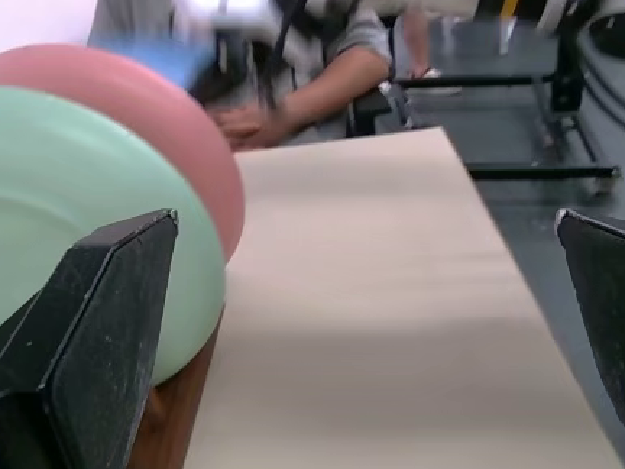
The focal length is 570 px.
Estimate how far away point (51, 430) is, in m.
0.060
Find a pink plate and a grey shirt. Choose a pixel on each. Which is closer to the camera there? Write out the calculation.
Pink plate: at (96, 78), depth ≈ 30.1 cm
Grey shirt: at (135, 2), depth ≈ 92.7 cm
Compare the depths: 30.1 < 92.7
Closer to the camera: pink plate
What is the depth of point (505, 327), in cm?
36.2
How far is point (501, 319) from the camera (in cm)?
36.9
